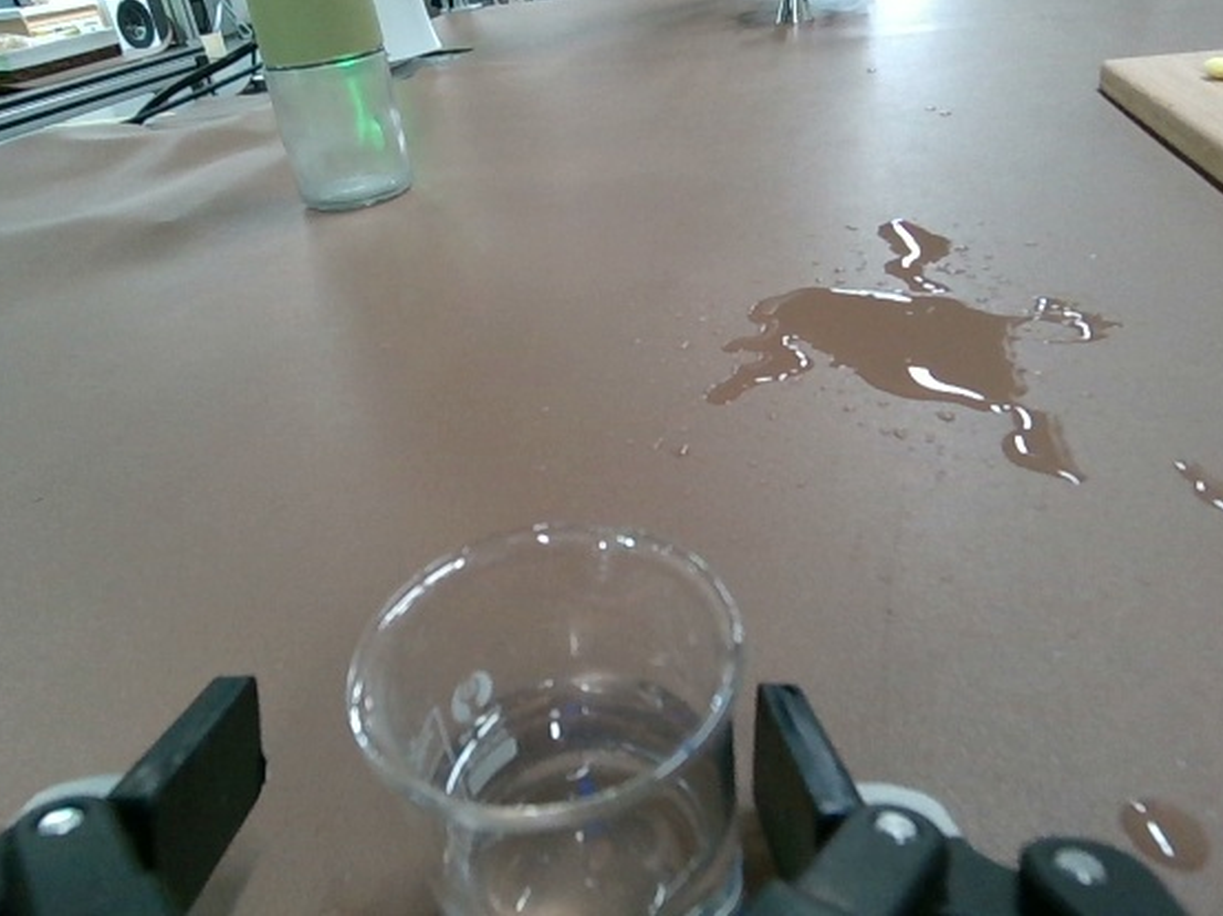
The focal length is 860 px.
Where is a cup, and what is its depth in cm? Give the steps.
Position in the image: (545, 684)
Edge pixels: (350, 720), (730, 720)
Size in the image = 730 - 350 = 380 px
Real size: about 7.4 cm
Depth = focal length * real size / size in the image = 860 * 7.4 / 380 = 16.7 cm
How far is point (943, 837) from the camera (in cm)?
10.3
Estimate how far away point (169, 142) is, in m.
0.772
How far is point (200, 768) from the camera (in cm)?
12.5
